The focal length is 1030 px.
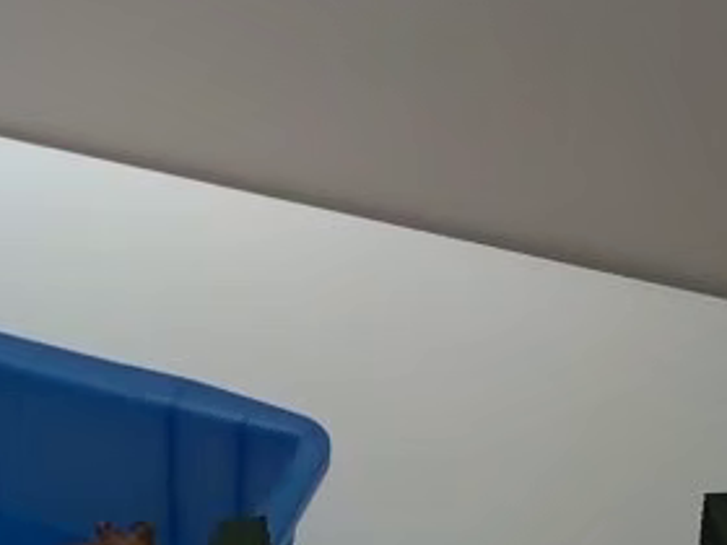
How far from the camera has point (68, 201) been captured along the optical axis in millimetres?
561

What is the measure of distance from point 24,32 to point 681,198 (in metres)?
0.37

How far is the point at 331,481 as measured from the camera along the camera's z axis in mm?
396

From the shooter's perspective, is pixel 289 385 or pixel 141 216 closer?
pixel 289 385

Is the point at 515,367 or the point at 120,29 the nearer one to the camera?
the point at 515,367

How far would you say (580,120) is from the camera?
51.2 centimetres

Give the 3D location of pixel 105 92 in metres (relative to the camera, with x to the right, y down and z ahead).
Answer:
(-0.145, -0.102, 0.594)

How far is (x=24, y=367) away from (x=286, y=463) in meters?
0.09

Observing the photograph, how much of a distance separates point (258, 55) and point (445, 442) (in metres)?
0.25

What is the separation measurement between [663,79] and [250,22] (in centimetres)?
21.6

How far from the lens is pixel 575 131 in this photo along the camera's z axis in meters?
0.52

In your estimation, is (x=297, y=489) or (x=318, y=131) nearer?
(x=297, y=489)

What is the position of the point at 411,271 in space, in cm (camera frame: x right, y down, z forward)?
(2.5, -0.1, 52.6)

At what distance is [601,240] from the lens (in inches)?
21.28

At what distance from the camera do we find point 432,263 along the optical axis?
53.5 cm

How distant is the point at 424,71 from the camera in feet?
1.73

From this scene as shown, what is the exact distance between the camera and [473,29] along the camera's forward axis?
50.7 cm

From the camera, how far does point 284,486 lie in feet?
0.96

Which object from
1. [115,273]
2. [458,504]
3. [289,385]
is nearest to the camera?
[458,504]

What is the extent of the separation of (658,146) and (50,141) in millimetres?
351

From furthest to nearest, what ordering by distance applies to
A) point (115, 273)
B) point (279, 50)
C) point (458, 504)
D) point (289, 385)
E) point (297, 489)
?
point (279, 50) → point (115, 273) → point (289, 385) → point (458, 504) → point (297, 489)

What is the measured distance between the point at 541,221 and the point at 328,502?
0.22m

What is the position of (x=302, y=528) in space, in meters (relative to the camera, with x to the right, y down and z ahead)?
(-0.022, 0.093, 0.375)
